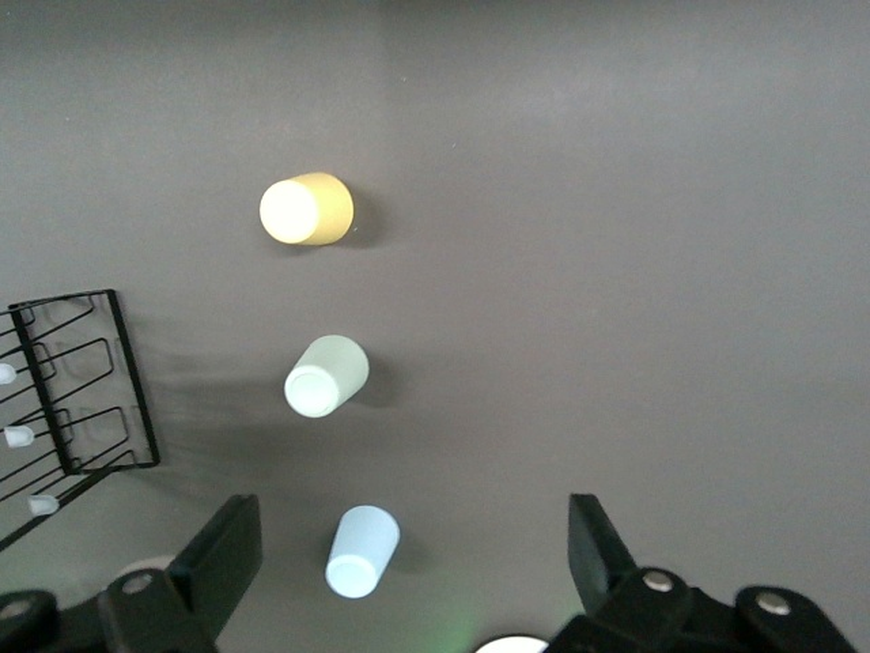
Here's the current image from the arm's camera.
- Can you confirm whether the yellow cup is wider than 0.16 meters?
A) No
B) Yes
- A) No
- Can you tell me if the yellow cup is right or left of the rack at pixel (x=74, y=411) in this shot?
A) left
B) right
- B) right
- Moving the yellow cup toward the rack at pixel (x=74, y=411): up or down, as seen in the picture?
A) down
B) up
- A) down
